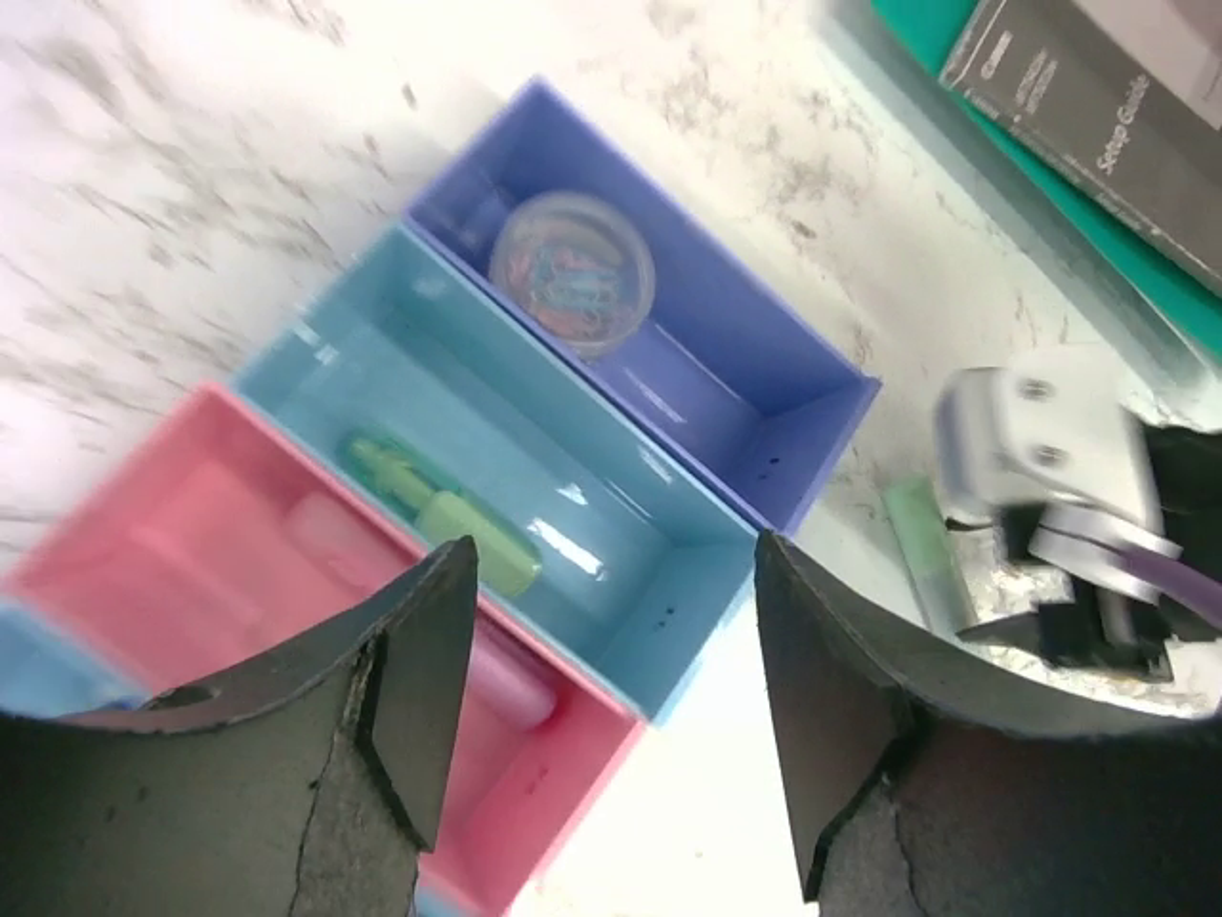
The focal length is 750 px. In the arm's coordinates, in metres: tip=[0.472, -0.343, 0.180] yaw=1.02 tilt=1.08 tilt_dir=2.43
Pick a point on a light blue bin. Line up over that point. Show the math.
Light blue bin: at (659, 572)
Where the gripper would land: (512, 577)
Error right in the picture ≈ 0.065 m
Error up in the picture ≈ 0.003 m
Picture right, in the arm's axes = (cos(yaw), sin(yaw)) = (cos(1.02), sin(1.02)) = (0.523, 0.852)
Picture up, in the arm's axes = (-sin(yaw), cos(yaw)) = (-0.852, 0.523)
Move = error right × picture right + error up × picture up = 0.065 × (0.523, 0.852) + 0.003 × (-0.852, 0.523) = (0.031, 0.057) m
Goal = tip + move = (0.472, -0.343) + (0.031, 0.057) = (0.503, -0.286) m
Length of the move = √(0.031² + 0.057²) = 0.065 m
Lined up before moving (within 0.02 m)? 0.065 ≥ 0.02, so no
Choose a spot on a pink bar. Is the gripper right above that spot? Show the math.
Pink bar: at (499, 671)
Where the gripper would land: (512, 577)
Error right in the picture ≈ -0.005 m
Error up in the picture ≈ -0.035 m
Picture right, in the arm's axes = (cos(yaw), sin(yaw)) = (cos(1.02), sin(1.02)) = (0.523, 0.852)
Picture up, in the arm's axes = (-sin(yaw), cos(yaw)) = (-0.852, 0.523)
Move = error right × picture right + error up × picture up = -0.005 × (0.523, 0.852) + (-0.035) × (-0.852, 0.523) = (0.027, -0.023) m
Goal = tip + move = (0.472, -0.343) + (0.027, -0.023) = (0.499, -0.366) m
Length of the move = √(0.027² + (-0.023)²) = 0.035 m
Lined up (within 0.02 m)? 0.035 ≥ 0.02, so no
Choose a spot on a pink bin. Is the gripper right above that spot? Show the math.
Pink bin: at (172, 572)
Where the gripper would land: (512, 577)
Error right in the picture ≈ -0.118 m
Error up in the picture ≈ 0.001 m
Picture right, in the arm's axes = (cos(yaw), sin(yaw)) = (cos(1.02), sin(1.02)) = (0.523, 0.852)
Picture up, in the arm's axes = (-sin(yaw), cos(yaw)) = (-0.852, 0.523)
Move = error right × picture right + error up × picture up = -0.118 × (0.523, 0.852) + 0.001 × (-0.852, 0.523) = (-0.063, -0.100) m
Goal = tip + move = (0.472, -0.343) + (-0.063, -0.100) = (0.409, -0.443) m
Length of the move = √((-0.063)² + (-0.100)²) = 0.118 m
Lined up (within 0.02 m)? 0.118 ≥ 0.02, so no
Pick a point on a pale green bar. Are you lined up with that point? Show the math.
Pale green bar: at (455, 520)
Where the gripper would land: (512, 577)
Error right in the picture ≈ -0.022 m
Error up in the picture ≈ 0.021 m
Picture right, in the arm's axes = (cos(yaw), sin(yaw)) = (cos(1.02), sin(1.02)) = (0.523, 0.852)
Picture up, in the arm's axes = (-sin(yaw), cos(yaw)) = (-0.852, 0.523)
Move = error right × picture right + error up × picture up = -0.022 × (0.523, 0.852) + 0.021 × (-0.852, 0.523) = (-0.029, -0.008) m
Goal = tip + move = (0.472, -0.343) + (-0.029, -0.008) = (0.443, -0.351) m
Length of the move = √((-0.029)² + (-0.008)²) = 0.030 m
Lined up (within 0.02 m)? 0.030 ≥ 0.02, so no
